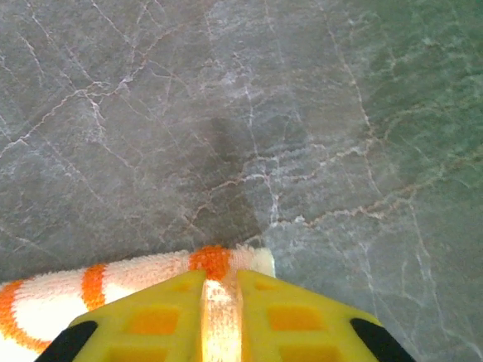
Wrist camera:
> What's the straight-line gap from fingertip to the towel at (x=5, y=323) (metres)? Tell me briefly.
Distance from the fingertips to the towel at (x=5, y=323): 0.072 m.
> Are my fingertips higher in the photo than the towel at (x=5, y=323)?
Yes.
